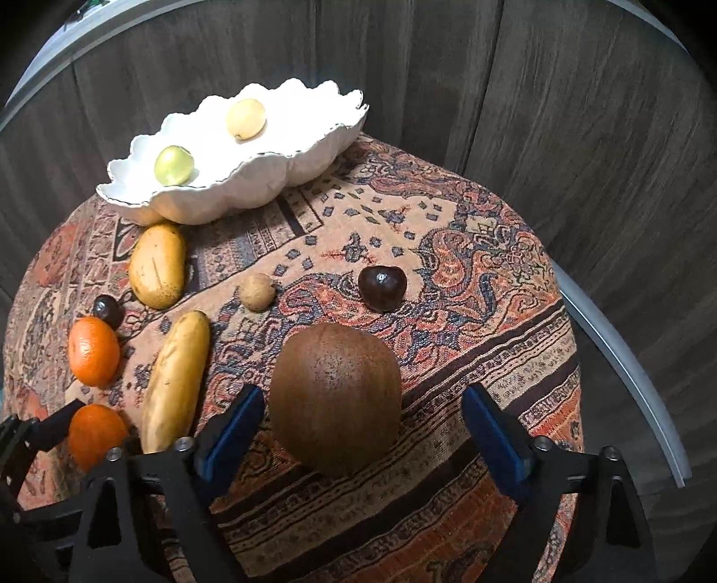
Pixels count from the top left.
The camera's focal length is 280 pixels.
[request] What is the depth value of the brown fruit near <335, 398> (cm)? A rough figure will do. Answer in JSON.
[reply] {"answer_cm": 9}
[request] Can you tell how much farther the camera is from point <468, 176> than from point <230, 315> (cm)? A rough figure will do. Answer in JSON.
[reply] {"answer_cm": 14}
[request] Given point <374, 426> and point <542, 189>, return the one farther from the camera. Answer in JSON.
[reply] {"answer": "point <542, 189>"}
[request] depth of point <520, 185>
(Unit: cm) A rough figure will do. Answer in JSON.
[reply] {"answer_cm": 25}
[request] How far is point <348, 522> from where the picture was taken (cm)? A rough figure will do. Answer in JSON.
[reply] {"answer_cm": 10}
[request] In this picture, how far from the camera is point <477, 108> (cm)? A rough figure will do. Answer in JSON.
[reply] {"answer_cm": 23}
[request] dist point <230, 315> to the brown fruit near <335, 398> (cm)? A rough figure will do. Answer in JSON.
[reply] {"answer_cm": 10}
